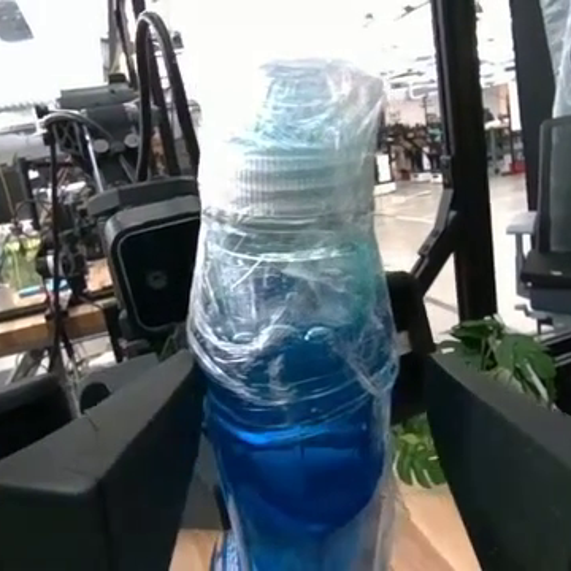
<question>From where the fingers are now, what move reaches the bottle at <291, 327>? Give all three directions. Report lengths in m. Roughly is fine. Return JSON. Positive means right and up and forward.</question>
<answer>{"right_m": -0.01, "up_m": 0.02, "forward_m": -0.01}</answer>
